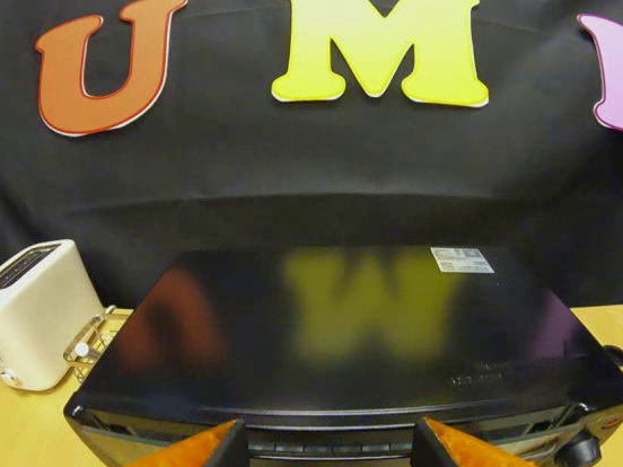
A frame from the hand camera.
Operator: How distant is the black electric oven at x=344, y=346 from the control knob at x=578, y=452?
Robot: 154mm
Operator: Quick one: depth of the control knob at x=578, y=452?
Robot: 120mm
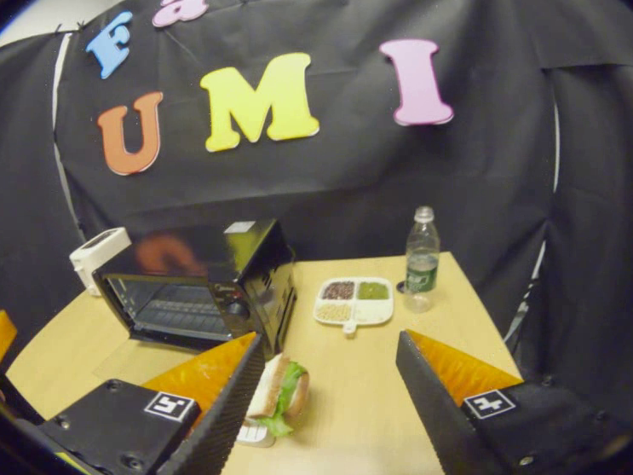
Operator: How distant is the surface at x=380, y=426 from the surface at x=245, y=233?
Robot: 425mm
Operator: Quick one: depth of the surface at x=250, y=78?
Robot: 657mm
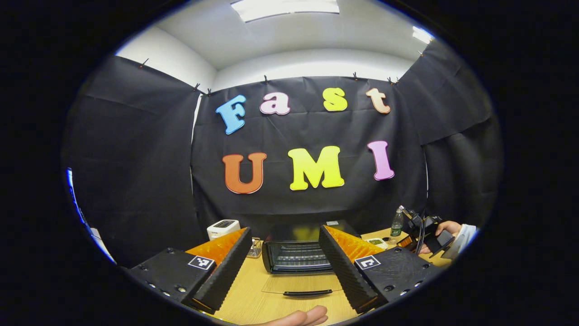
Operator: How distant is the white toaster at x=223, y=228 from the surface at x=258, y=188?
Robot: 359mm
Operator: Quick one: depth of the white toaster at x=223, y=228?
Robot: 541mm
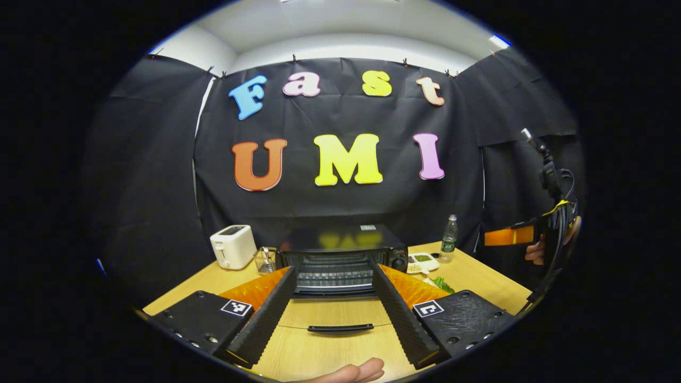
Operator: How distant is the surface at x=234, y=168 from the surface at x=340, y=91?
Robot: 743mm
Operator: Quick one: depth of the oven at x=340, y=255?
Robot: 350mm
